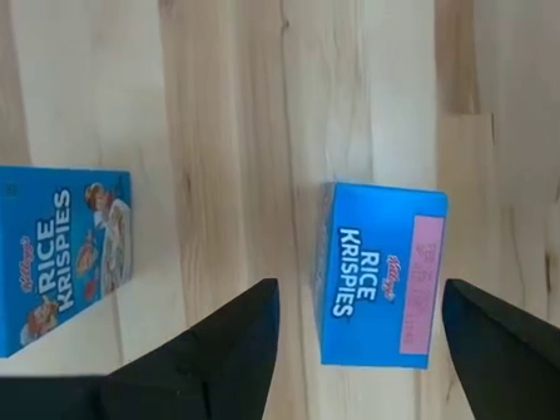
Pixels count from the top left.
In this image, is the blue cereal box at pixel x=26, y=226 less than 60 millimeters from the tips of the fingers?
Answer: no
